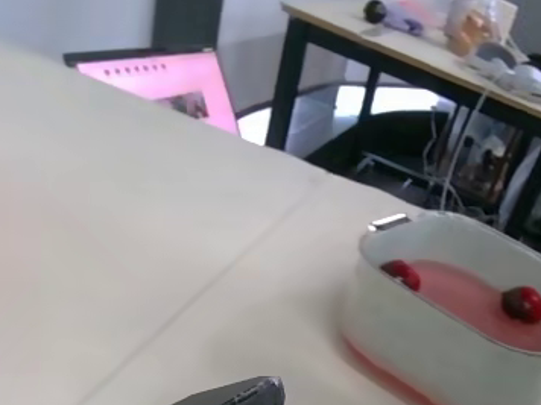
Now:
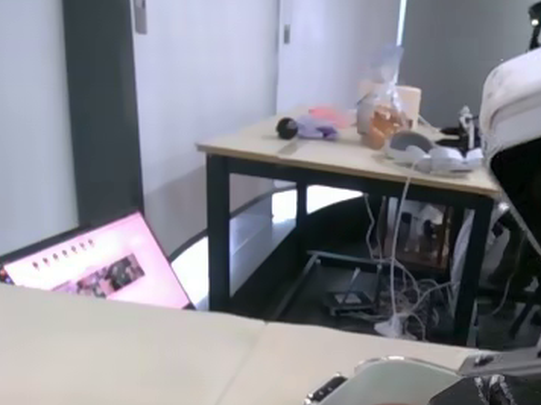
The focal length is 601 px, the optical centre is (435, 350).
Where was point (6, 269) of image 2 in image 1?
[79, 67]
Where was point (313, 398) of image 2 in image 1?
[378, 227]
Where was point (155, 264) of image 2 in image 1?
[221, 111]
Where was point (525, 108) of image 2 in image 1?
out of view
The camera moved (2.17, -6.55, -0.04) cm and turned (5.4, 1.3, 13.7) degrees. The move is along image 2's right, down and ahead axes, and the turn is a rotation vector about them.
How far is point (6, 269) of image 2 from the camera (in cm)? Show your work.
Same point in image 1: (79, 67)
Lens distortion: too large to triangulate
Estimated depth ≈ 79.1 cm
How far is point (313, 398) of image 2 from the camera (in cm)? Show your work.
Same point in image 1: (378, 227)
Lens distortion: small
With the camera's turn undone = (378, 227) rotated by (-5.4, -1.3, -13.7) degrees = (345, 303)
Disparity in y = 303 - 398 = -95 px
Pixels from centre = 303 - 350 = -47 px
Depth = (focal length · move down - pixels from centre · move ahead) / disparity = (601 · (-6.55) - (-47) · (-0.04)) / (-95) = (-3936.55 - 1.88) / (-95) = -3938.43 / (-95) = 41.5 cm
